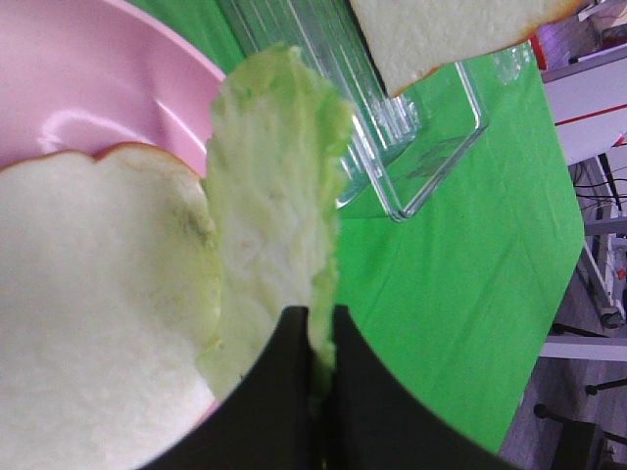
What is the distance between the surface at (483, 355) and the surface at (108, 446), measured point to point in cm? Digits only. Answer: 29.8
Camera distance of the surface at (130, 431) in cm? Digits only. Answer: 14.7
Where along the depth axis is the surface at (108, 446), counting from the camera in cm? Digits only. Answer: 14.2
